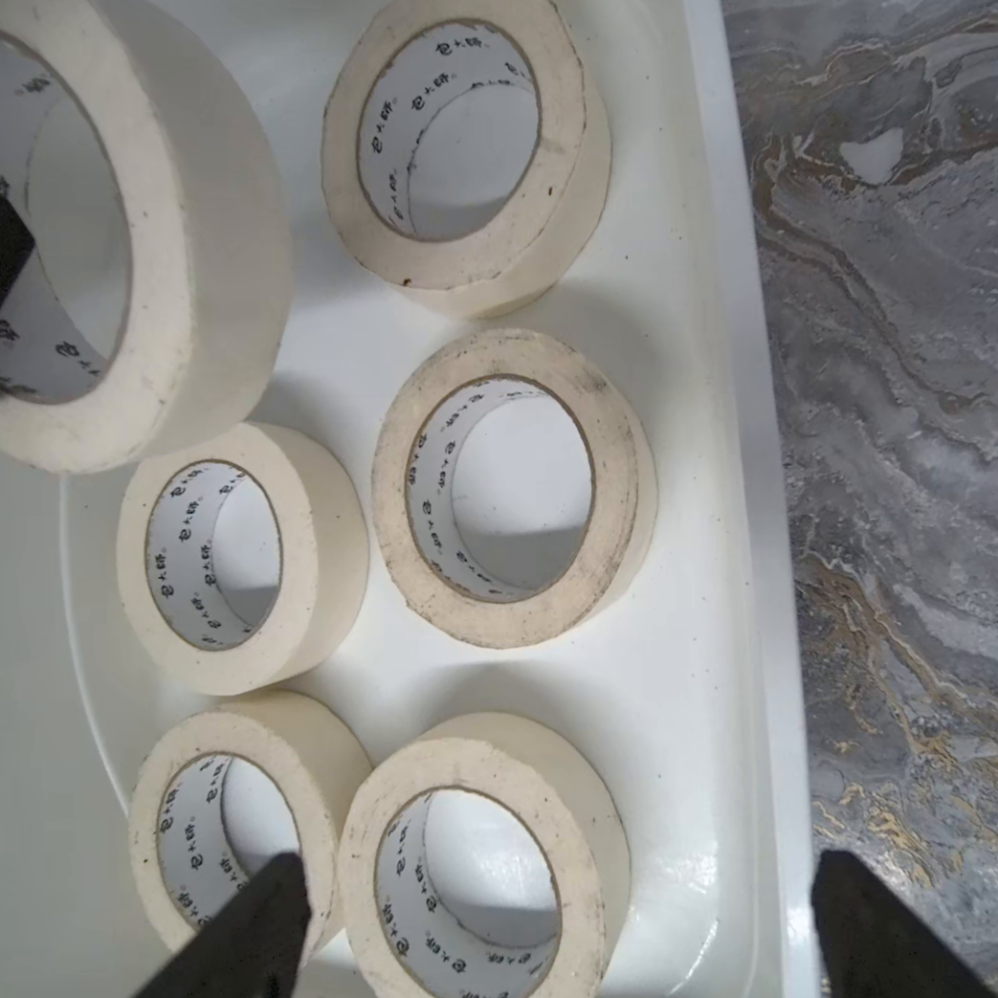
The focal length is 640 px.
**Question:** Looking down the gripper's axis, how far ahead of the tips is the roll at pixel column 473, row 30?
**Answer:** 24.8 centimeters ahead.

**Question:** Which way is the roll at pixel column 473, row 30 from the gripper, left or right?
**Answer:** The answer is left.

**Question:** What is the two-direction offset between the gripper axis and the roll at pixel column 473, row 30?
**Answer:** The gripper should go 4.0 centimeters left and 13.9 centimeters up.

